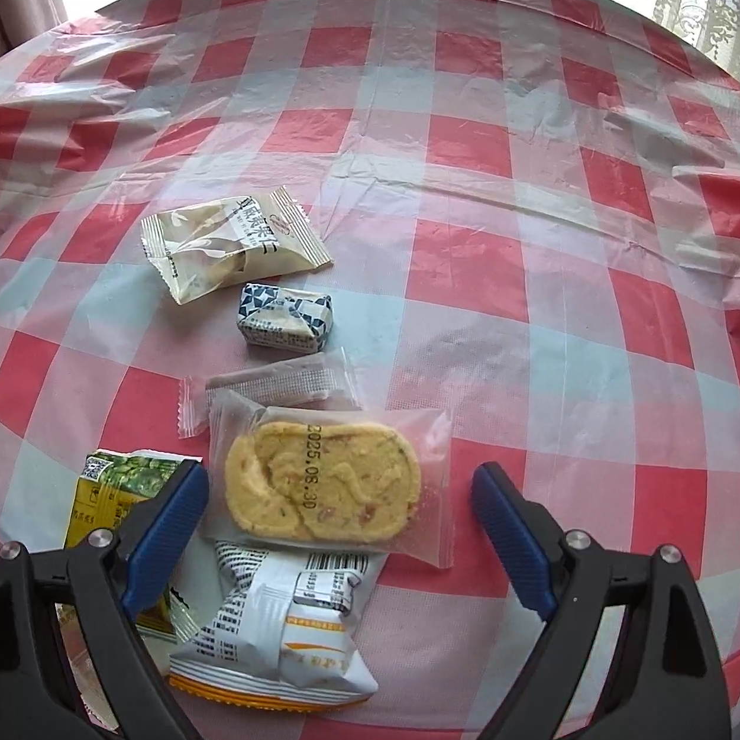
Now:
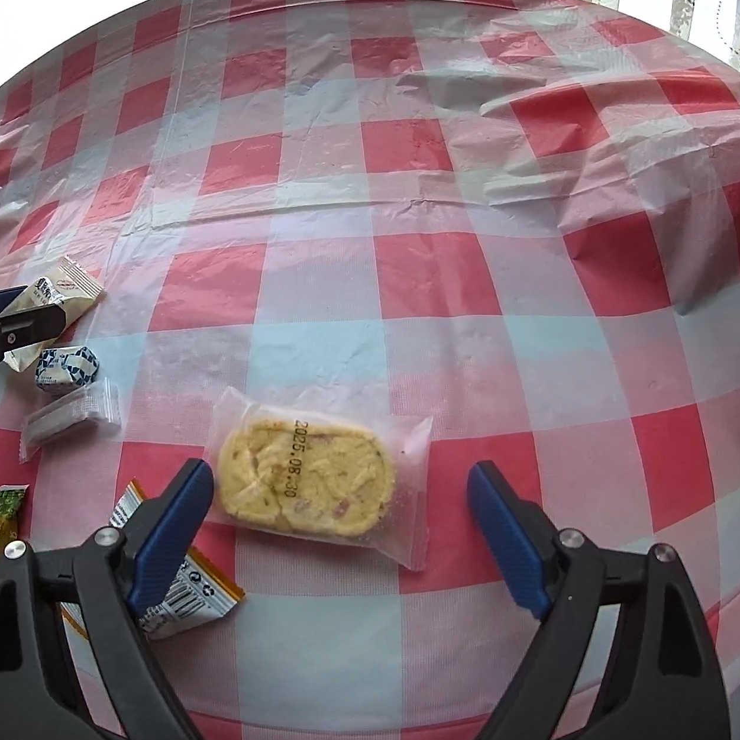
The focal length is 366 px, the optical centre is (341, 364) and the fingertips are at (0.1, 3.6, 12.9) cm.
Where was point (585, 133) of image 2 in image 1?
out of view
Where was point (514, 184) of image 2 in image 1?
[697, 253]
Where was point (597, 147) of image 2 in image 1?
out of view
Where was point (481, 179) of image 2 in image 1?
[674, 239]
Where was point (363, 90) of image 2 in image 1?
[577, 114]
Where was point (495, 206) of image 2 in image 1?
[682, 267]
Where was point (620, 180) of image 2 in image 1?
out of view
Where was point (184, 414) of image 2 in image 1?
[464, 406]
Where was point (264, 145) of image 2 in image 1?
[491, 134]
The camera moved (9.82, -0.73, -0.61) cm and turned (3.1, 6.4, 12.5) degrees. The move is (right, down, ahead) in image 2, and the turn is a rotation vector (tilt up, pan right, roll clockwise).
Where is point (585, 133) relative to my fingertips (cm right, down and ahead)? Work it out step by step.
Match in image 1: out of view, so can't triangulate
Depth ≈ 15.5 cm
Right of the camera ≈ 15.3 cm
Down from the camera ≈ -14.5 cm
Offset = (right, down, depth) − fingertips = (15.3, -14.5, 15.5) − (0.1, 3.6, 12.9) = (15.2, -18.1, 2.6) cm
Would closing now pinch that exact spot? no
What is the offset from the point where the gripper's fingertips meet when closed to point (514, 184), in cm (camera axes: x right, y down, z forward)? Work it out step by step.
Match in image 1: (697, 253)
Lens distortion: too large to triangulate
Depth ≈ 18.5 cm
Right of the camera ≈ 10.5 cm
Down from the camera ≈ -11.0 cm
Offset = (right, down, depth) − fingertips = (10.5, -11.0, 18.5) − (0.1, 3.6, 12.9) = (10.4, -14.6, 5.6) cm
Would closing now pinch that exact spot? no
